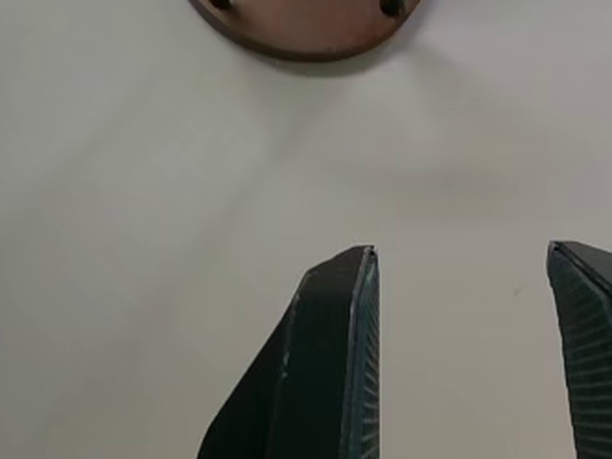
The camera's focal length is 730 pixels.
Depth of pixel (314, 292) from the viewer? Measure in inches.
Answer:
approximately 3.2 in
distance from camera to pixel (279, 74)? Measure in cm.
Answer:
approximately 27.8 cm
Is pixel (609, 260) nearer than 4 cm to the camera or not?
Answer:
no
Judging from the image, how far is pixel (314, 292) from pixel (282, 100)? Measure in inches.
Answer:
approximately 8.0 in
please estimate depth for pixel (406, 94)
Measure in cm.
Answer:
approximately 28.2 cm
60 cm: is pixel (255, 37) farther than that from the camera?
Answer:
no
